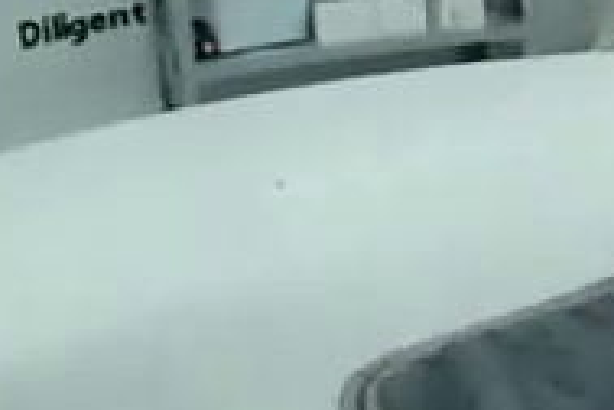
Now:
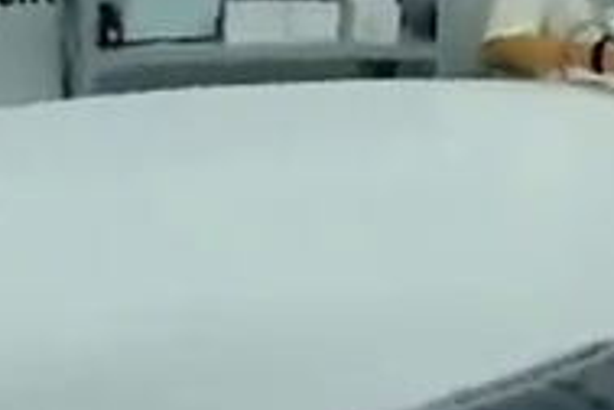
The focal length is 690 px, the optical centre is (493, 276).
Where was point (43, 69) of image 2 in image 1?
[144, 86]
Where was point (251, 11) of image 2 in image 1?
[339, 11]
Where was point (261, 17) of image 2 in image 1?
[349, 16]
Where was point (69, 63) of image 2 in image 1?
[168, 78]
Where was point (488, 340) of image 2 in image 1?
[575, 261]
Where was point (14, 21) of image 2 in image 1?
[108, 44]
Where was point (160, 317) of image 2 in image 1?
[304, 265]
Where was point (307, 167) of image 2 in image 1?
[412, 144]
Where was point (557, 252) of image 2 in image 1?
out of view
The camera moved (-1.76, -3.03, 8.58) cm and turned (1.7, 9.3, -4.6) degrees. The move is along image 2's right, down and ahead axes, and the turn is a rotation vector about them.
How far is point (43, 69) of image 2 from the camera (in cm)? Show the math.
In image 1: (144, 86)
Lens distortion: too large to triangulate
Depth ≈ 212.1 cm
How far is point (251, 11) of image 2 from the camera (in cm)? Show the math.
In image 1: (339, 11)
Lens distortion: too large to triangulate
Depth ≈ 224.7 cm
